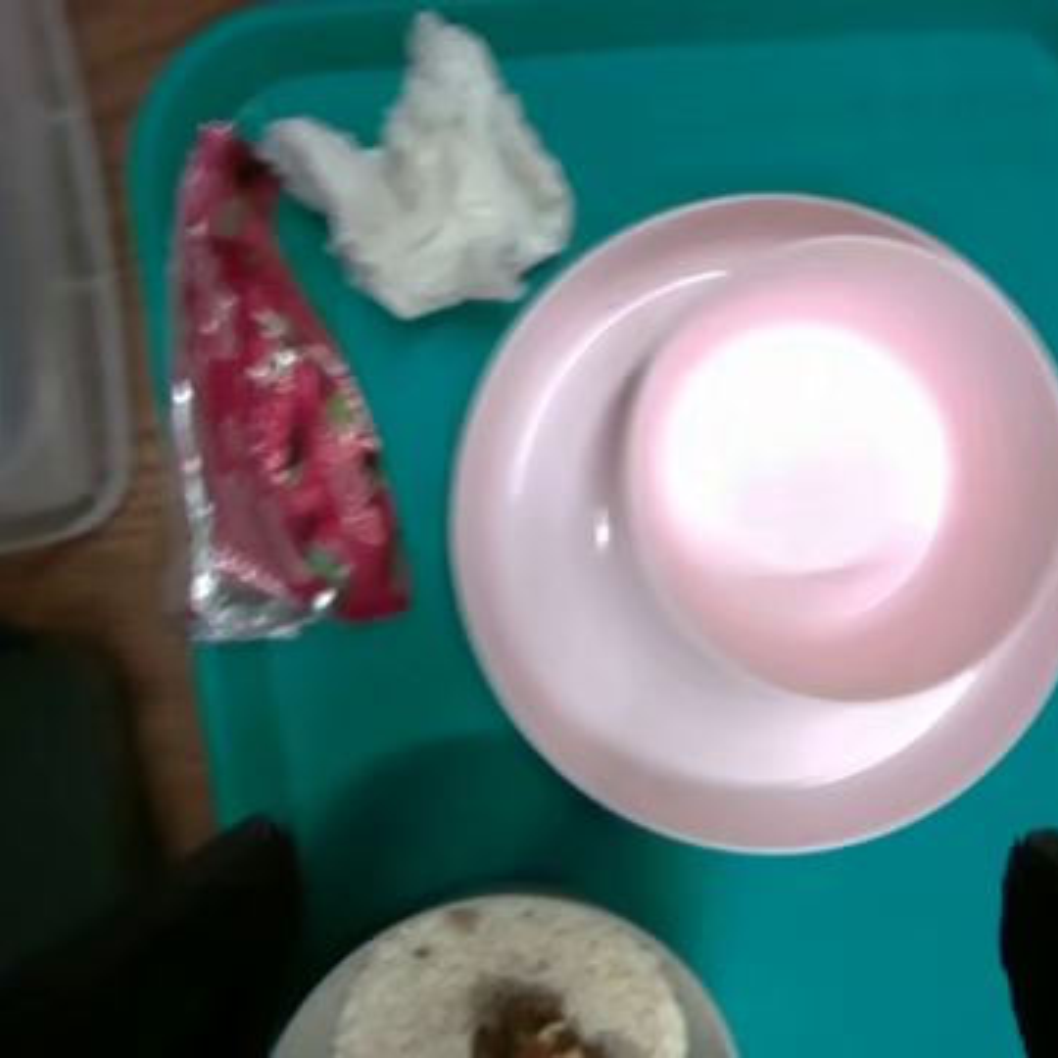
- Give an estimate of the overall length of the red wrapper.
[A] 0.268 metres
[B] 0.062 metres
[C] 0.129 metres
- [C] 0.129 metres
- Quick check: width of the red wrapper?
[A] 0.068 metres
[B] 0.026 metres
[C] 0.042 metres
[D] 0.016 metres
- [C] 0.042 metres
- Estimate depth: the red wrapper.
[A] 0.250 metres
[B] 0.567 metres
[C] 0.853 metres
[D] 0.377 metres
- [A] 0.250 metres
- In the actual world, the red wrapper at pixel x=274, y=427 is how far from the bowl at pixel x=853, y=471?
[A] 0.081 metres
[B] 0.676 metres
[C] 0.333 metres
[D] 0.164 metres
- [D] 0.164 metres
